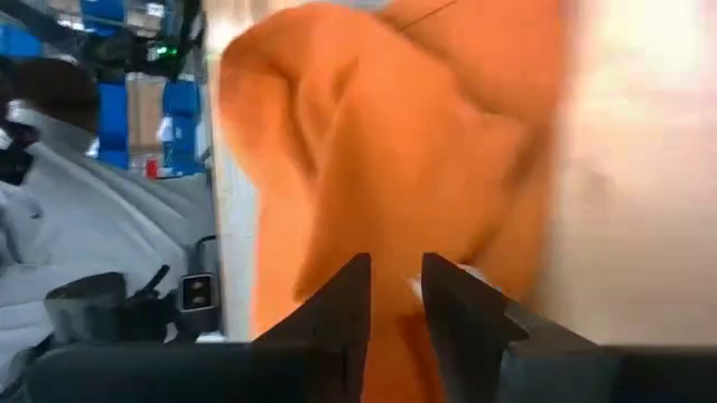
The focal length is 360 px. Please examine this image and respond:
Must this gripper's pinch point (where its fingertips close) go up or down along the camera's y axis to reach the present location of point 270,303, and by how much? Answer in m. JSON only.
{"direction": "down", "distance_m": 0.053}

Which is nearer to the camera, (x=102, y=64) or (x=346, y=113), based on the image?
(x=346, y=113)

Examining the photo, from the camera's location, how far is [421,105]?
138mm

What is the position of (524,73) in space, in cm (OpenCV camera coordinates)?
(5.0, -4.0, 11.1)

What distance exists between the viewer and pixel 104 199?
83.4cm

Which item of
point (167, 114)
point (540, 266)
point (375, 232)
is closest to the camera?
point (540, 266)

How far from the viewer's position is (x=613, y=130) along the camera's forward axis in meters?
0.10

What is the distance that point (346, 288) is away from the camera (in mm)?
79

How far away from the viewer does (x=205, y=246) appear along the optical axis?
1.624 ft

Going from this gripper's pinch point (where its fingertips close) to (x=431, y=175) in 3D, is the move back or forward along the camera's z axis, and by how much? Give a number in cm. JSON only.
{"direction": "forward", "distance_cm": 2.6}

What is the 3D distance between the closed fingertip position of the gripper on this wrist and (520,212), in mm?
42

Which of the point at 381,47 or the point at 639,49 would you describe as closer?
the point at 639,49

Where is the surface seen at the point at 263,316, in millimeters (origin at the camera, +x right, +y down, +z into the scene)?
(-72, 84, 268)

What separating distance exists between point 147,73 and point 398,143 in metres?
0.77

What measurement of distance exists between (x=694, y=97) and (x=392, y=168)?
93 mm

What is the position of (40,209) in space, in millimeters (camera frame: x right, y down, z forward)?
(-724, 15, 814)

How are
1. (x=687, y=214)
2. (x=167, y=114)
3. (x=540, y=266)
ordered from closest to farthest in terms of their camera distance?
1. (x=687, y=214)
2. (x=540, y=266)
3. (x=167, y=114)

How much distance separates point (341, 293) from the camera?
7.6 cm

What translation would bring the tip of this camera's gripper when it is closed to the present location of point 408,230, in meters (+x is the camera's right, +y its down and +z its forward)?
(0.008, -0.008, 0.035)

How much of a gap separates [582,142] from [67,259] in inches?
40.13

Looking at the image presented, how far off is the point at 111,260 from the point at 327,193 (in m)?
0.87

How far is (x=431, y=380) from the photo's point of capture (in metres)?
0.14

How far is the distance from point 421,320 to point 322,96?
12.7 centimetres

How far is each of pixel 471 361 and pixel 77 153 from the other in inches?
42.45

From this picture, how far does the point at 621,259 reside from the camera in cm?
9.4

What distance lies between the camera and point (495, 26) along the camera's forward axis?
4.62 inches
